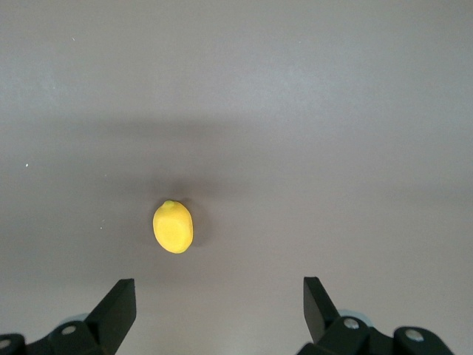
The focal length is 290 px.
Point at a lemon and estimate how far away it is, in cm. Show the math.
Pixel: (173, 228)
Edges: (172, 201), (172, 252)
Size in pixels = 252 - 201 = 51 px
True size ~ 8.3 cm
Depth = focal length * true size / size in pixels = 290 * 8.3 / 51 = 47.2 cm
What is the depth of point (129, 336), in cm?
56.4
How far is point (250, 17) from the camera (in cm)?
42.2
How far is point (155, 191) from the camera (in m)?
0.49
